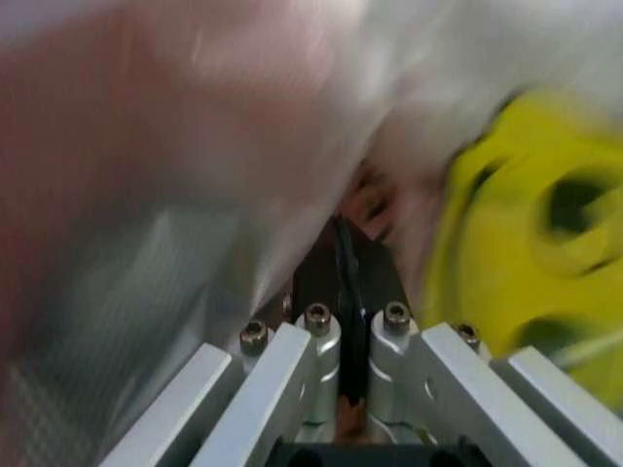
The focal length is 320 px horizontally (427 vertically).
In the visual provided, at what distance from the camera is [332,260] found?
0.389 ft

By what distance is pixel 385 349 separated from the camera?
9.0 cm

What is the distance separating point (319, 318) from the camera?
92 mm

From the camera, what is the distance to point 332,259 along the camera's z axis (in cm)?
11.9
